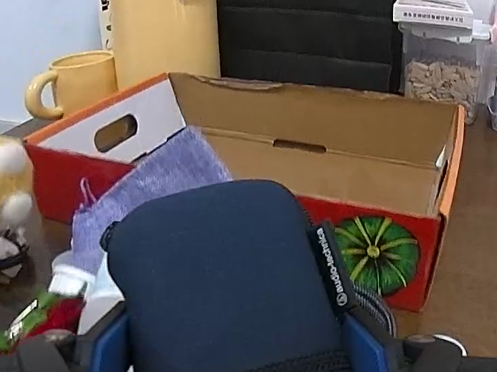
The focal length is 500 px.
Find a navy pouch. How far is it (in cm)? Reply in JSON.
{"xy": [237, 348], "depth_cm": 11.6}
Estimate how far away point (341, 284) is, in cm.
13.1
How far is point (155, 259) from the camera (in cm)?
13.2
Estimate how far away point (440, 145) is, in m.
0.462
